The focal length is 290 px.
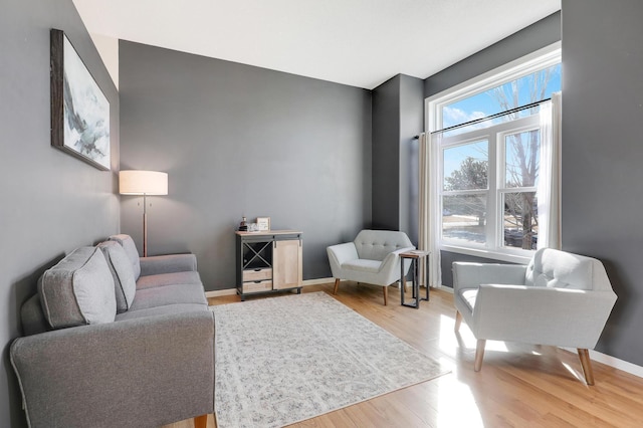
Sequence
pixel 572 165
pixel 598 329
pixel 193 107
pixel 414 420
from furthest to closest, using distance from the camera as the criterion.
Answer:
pixel 193 107, pixel 572 165, pixel 598 329, pixel 414 420

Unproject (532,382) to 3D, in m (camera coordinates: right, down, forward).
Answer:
(1.40, 1.12, 1.94)

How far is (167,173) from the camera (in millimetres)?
3547

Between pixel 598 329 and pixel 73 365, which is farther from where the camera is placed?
pixel 598 329

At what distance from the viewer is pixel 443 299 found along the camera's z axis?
365 cm

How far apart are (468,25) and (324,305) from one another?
3.41m

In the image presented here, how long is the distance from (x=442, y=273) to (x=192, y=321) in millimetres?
3538

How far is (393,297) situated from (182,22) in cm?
393

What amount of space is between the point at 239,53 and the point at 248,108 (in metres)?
0.65

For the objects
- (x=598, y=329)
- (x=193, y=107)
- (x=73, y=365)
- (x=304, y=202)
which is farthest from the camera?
(x=304, y=202)

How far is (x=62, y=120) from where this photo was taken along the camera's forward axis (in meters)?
1.69

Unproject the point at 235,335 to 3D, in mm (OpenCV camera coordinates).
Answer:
(-773, 1089, 2629)

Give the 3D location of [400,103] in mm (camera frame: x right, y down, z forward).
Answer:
(1119, -1561, 4145)

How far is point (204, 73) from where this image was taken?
3725mm

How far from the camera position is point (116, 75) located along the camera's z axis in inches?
129

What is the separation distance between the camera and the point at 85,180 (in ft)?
7.26

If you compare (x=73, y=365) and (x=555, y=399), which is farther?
(x=555, y=399)

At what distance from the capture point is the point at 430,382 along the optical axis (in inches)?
76.2

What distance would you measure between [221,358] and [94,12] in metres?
3.41

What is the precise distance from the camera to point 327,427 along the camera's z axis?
154 cm

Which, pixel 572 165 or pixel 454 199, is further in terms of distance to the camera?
pixel 454 199

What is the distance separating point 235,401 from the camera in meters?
1.73

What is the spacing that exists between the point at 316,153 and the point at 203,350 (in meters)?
3.45
